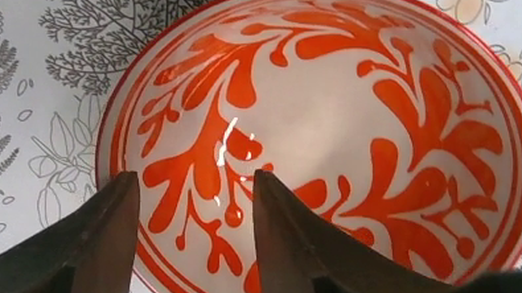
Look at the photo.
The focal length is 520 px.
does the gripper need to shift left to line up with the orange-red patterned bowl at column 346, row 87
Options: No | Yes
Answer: No
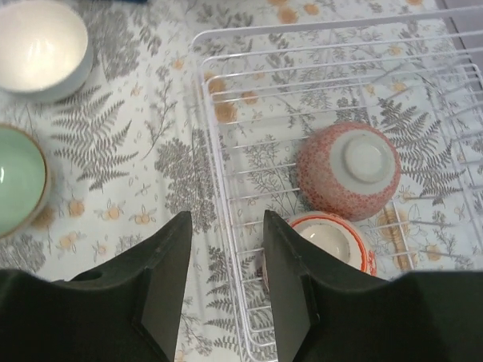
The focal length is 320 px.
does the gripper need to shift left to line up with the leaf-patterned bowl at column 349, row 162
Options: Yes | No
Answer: No
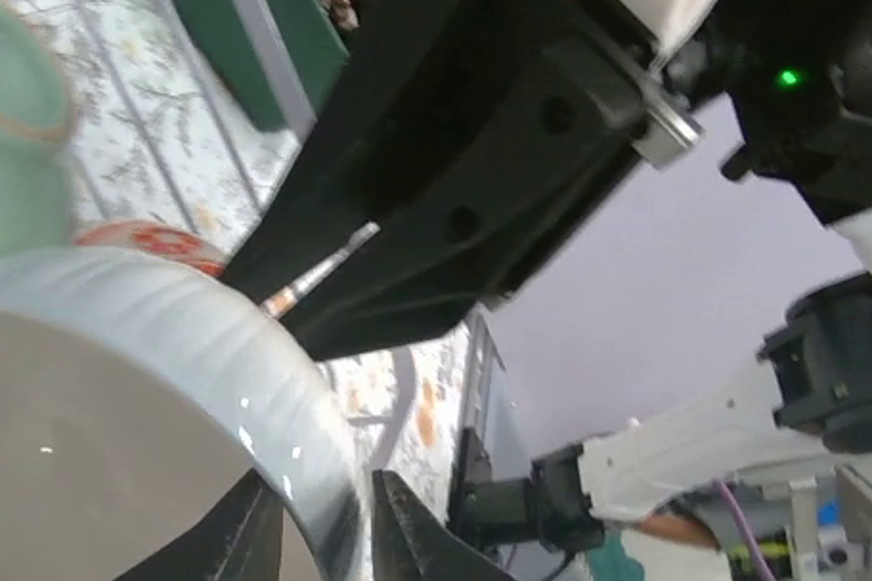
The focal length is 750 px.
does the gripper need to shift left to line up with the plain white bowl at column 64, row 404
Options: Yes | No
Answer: Yes
